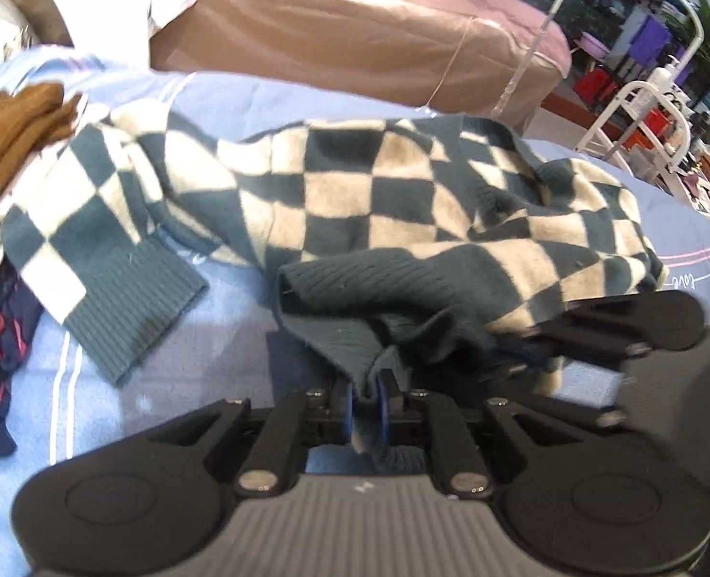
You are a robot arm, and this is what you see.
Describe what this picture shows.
A black and grey gripper pinches a dark and cream patterned knit garment lying on a blue sheet, with other fabrics at the left and a brown covered object and a white metal frame behind.
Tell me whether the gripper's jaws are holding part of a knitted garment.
Yes, the gripper's jaws are pinching a dark ribbed part of the knitted garment.
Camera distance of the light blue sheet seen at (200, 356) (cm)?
20
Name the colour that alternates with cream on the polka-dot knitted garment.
Dark grey-green, but it's checked, not polka-dot.
